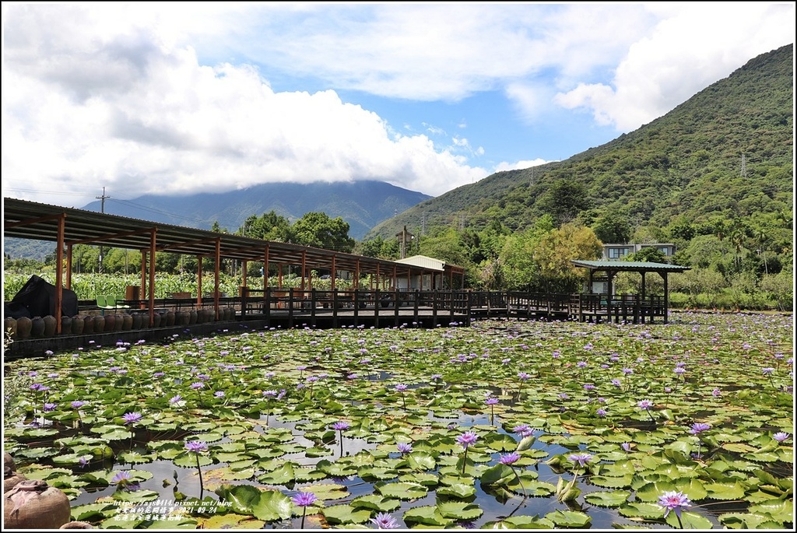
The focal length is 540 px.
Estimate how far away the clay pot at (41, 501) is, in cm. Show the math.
Endpoints: (3, 506), (70, 506)
Physical span ≈ 28.5 cm
Apparent span = 70 - 3 = 67 px
Depth = focal length · physical span / apparent span = 540 · 28.5 / 67 = 229.7 cm
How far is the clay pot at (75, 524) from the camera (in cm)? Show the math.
Endpoints: (59, 527), (93, 527)
Physical span ≈ 14.5 cm
Apparent span = 93 - 59 = 34 px
Depth = focal length · physical span / apparent span = 540 · 14.5 / 34 = 230.3 cm
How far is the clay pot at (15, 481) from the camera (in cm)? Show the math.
Endpoints: (3, 492), (25, 477)
Physical span ≈ 13.2 cm
Apparent span = √((25 - 3)² + (492 - 477)²) = 27 px
Depth = focal length · physical span / apparent span = 540 · 13.2 / 27 = 264.0 cm
